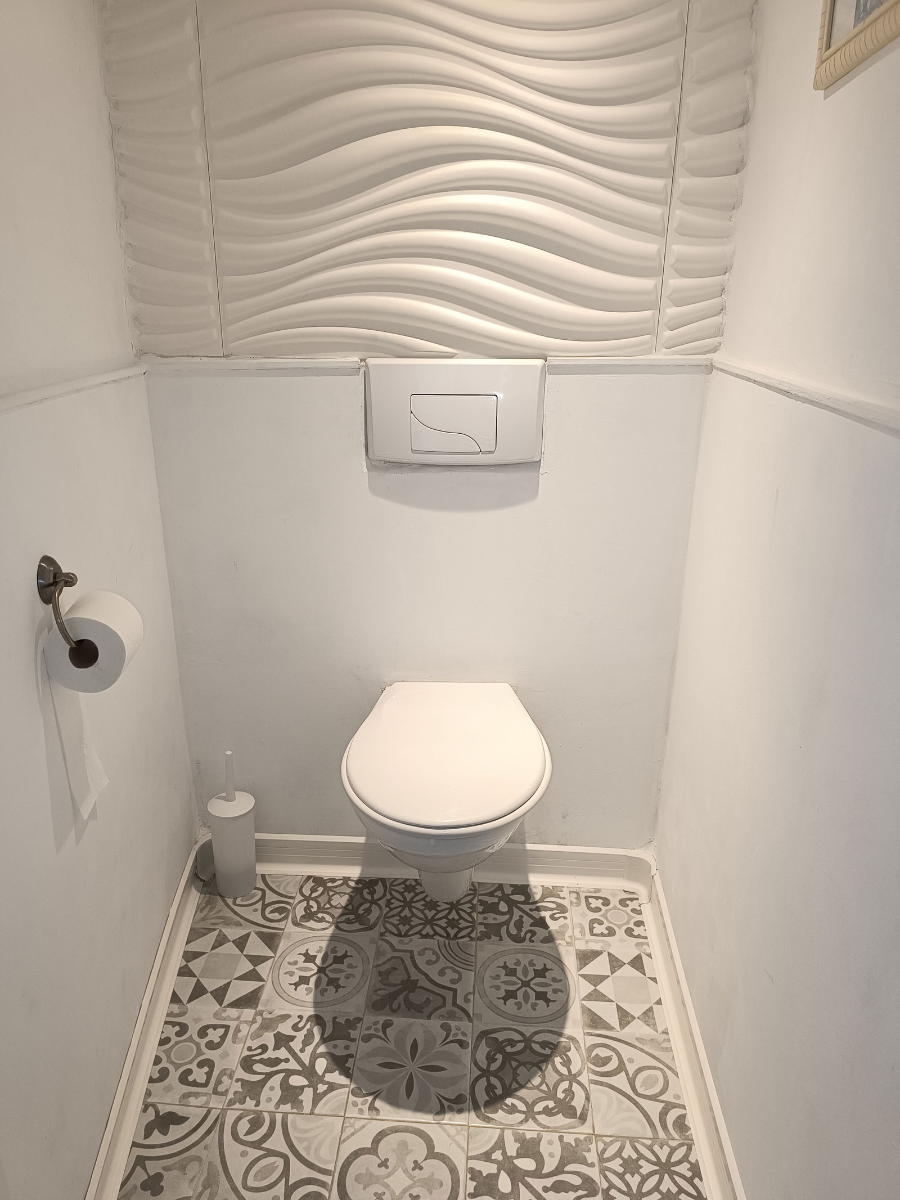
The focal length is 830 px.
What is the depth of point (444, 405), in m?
1.536
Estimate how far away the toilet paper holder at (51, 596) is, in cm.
109.6
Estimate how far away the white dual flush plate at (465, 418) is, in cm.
155.2
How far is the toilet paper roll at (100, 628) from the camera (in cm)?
111.6
